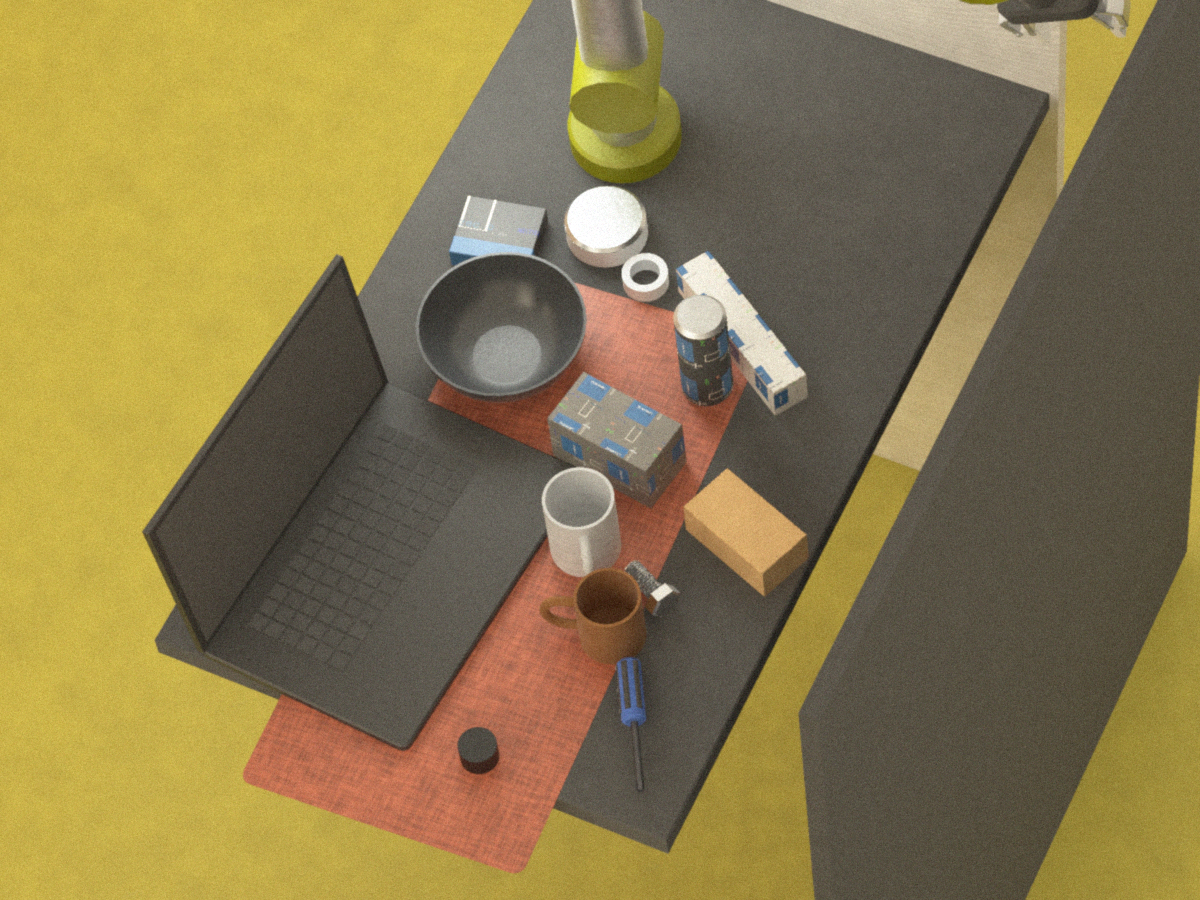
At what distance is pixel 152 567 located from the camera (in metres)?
5.33

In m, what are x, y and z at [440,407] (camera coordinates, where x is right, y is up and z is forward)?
(-0.163, 0.043, 4.359)

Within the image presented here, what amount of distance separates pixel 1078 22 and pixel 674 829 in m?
1.89

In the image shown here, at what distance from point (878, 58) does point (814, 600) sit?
0.90 meters

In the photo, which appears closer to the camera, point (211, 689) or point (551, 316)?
point (551, 316)

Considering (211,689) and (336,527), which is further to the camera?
(211,689)

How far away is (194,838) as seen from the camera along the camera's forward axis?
16.804 feet

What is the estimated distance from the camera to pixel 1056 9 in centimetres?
420.6

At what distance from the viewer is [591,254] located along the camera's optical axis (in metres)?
4.43

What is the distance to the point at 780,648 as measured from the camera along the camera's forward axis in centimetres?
519.3

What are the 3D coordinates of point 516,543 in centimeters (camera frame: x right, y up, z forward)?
(-8.3, -9.3, 426.7)

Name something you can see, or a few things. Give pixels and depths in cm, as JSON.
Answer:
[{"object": "box", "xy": [747, 336], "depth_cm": 433.6}, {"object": "can", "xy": [606, 226], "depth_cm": 443.2}]

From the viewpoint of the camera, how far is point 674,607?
4226 millimetres

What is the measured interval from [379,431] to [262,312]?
3.914 feet

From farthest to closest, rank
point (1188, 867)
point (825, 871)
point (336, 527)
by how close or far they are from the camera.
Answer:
1. point (1188, 867)
2. point (336, 527)
3. point (825, 871)

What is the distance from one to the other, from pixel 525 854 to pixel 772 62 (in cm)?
96.3

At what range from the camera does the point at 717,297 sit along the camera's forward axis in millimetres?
4364

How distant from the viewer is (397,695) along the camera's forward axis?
13.740 ft
